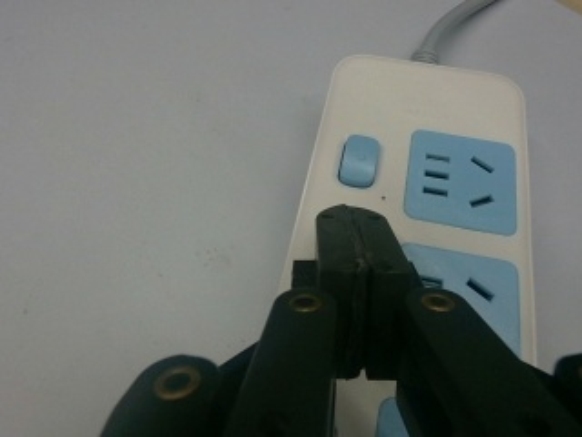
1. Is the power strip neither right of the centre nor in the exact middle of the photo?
No.
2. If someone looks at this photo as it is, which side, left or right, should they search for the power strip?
Right.
